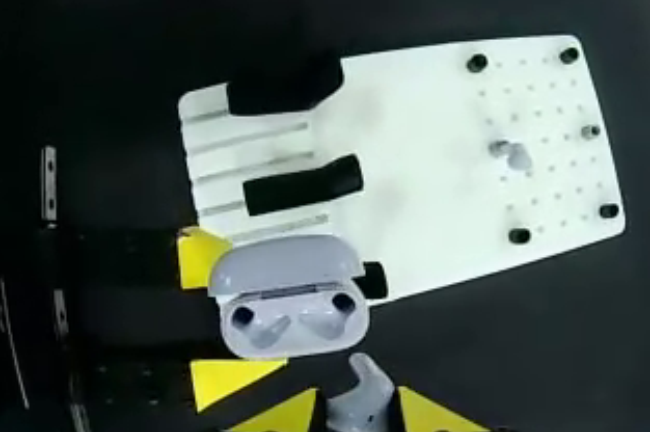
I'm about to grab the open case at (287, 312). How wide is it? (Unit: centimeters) 4.7 centimeters
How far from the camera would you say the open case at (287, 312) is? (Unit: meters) 0.140 meters
